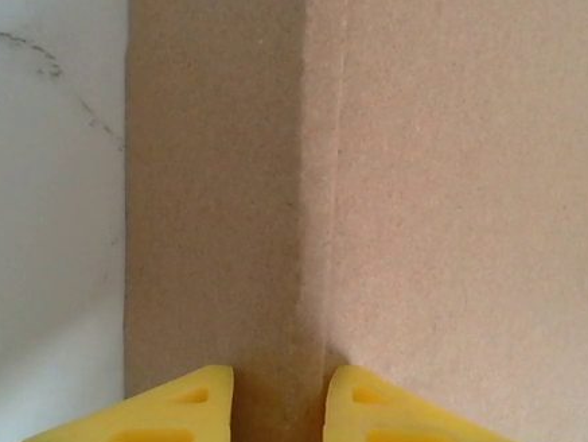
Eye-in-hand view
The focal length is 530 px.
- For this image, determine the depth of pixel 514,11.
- 4.9 in
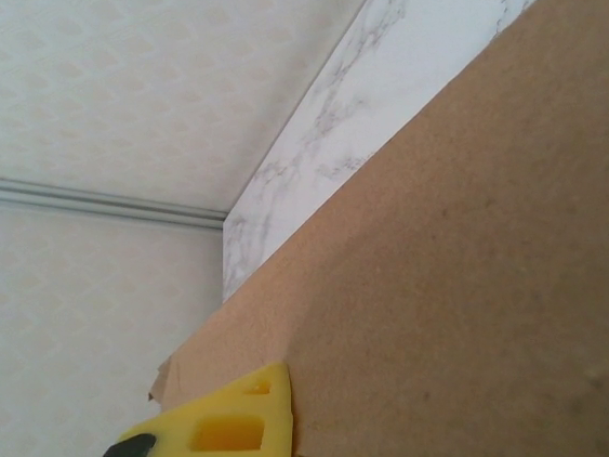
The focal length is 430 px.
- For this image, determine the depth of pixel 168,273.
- 30.0 in
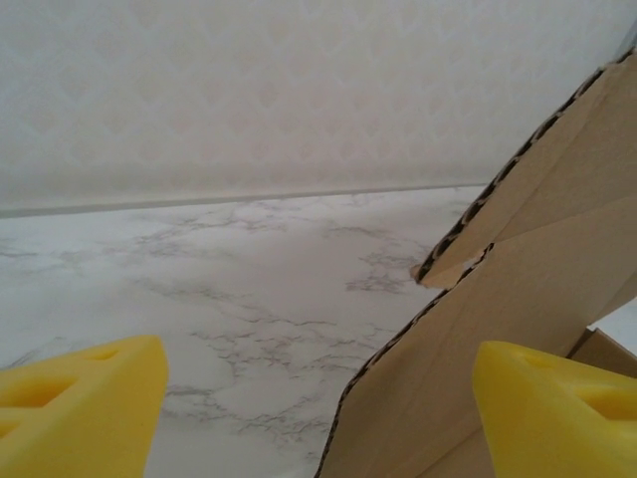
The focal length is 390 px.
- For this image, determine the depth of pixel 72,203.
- 16.7 in
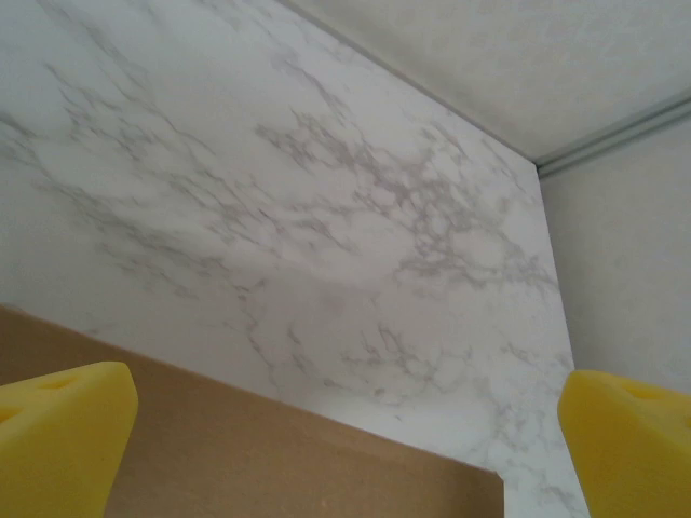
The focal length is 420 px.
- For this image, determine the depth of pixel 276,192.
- 14.7 in
